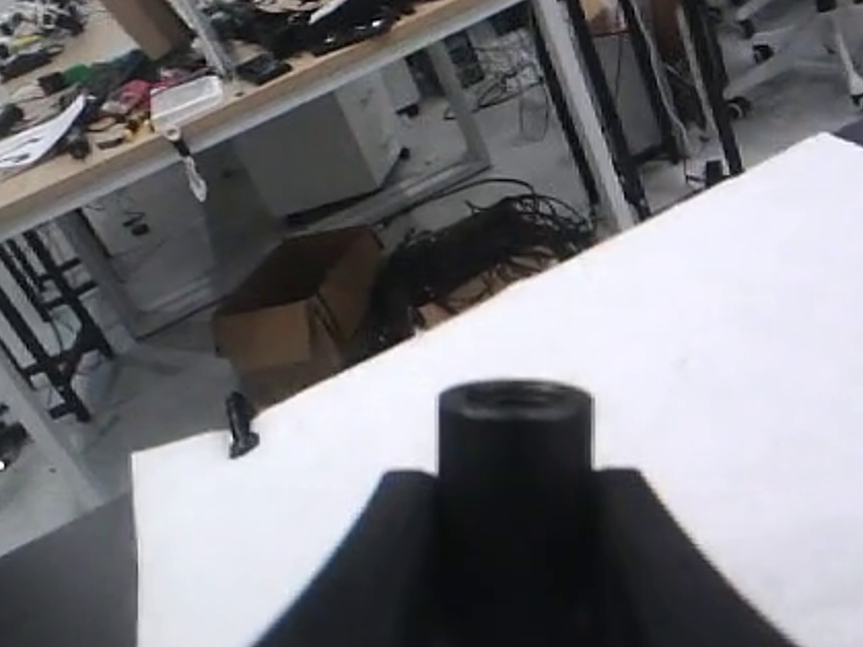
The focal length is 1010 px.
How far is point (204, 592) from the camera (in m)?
0.601
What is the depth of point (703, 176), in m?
2.378
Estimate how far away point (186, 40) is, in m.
2.129
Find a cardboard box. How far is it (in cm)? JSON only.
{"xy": [287, 326], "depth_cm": 196.8}
